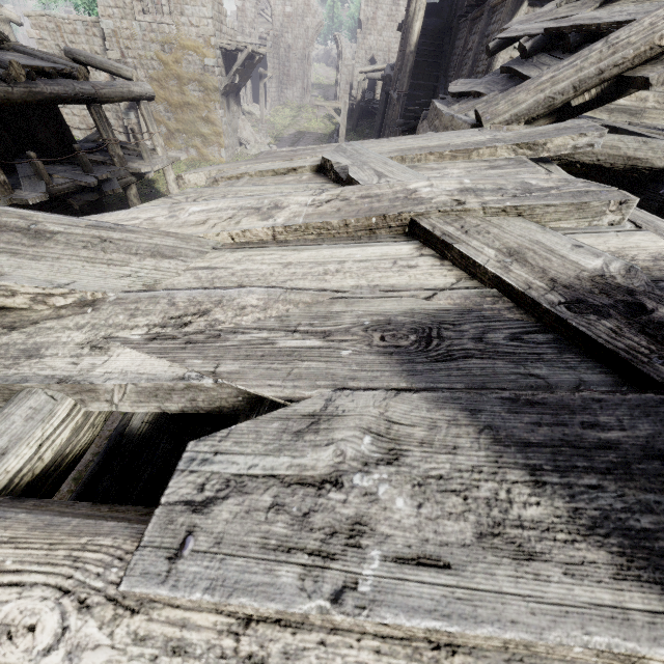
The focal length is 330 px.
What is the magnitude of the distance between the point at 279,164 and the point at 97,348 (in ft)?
8.63

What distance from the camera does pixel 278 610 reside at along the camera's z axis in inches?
21.2

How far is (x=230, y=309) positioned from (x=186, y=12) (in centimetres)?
2499

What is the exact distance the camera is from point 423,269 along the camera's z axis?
4.59 ft

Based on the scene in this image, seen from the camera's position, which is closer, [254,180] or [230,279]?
[230,279]

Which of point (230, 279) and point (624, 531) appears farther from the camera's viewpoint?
point (230, 279)

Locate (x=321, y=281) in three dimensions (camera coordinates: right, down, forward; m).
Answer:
(-0.05, -0.21, 1.40)

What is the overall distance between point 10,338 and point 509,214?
218 centimetres

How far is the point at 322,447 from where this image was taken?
0.76 meters

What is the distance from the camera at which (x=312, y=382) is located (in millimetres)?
952

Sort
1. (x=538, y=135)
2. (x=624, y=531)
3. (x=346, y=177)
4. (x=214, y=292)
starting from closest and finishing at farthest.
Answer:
(x=624, y=531), (x=214, y=292), (x=346, y=177), (x=538, y=135)

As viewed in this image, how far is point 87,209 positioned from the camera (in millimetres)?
12688

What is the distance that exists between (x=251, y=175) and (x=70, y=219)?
178cm

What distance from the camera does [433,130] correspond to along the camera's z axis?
6.47 m

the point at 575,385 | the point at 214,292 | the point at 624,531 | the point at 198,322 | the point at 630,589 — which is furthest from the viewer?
the point at 214,292

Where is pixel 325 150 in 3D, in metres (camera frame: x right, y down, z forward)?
(-0.07, -1.99, 3.64)

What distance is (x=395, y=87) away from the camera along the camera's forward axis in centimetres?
1532

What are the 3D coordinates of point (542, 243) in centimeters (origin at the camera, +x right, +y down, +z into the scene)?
(85, -36, 135)

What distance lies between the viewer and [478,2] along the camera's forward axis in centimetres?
1128

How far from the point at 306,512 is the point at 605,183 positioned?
6.49 metres

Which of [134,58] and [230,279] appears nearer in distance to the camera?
[230,279]

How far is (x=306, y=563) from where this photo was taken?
1.91 feet

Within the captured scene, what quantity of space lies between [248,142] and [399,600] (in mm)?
29818
